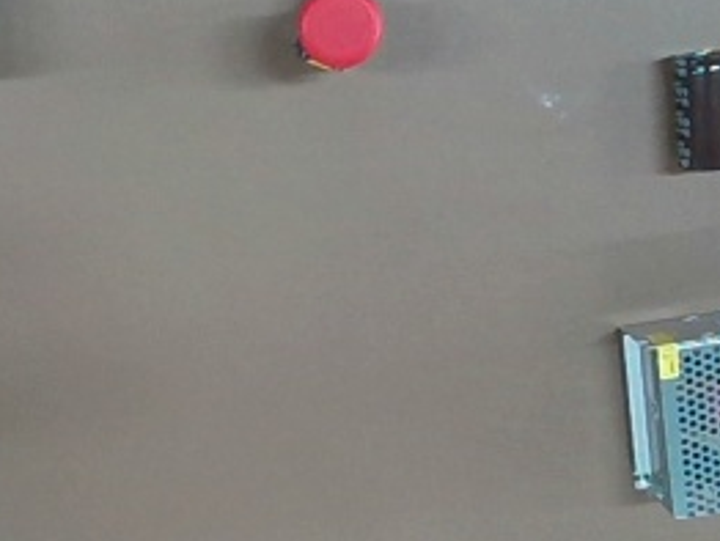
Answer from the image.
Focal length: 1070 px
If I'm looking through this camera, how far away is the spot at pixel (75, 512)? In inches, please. 23.8 in
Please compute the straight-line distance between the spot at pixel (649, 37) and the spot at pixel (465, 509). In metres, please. 0.283 m
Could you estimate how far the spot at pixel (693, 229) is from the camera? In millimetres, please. 619 mm
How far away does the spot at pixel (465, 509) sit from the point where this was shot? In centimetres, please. 63.8 cm
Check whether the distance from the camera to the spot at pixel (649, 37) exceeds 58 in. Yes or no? no
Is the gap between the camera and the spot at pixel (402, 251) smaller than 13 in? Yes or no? no
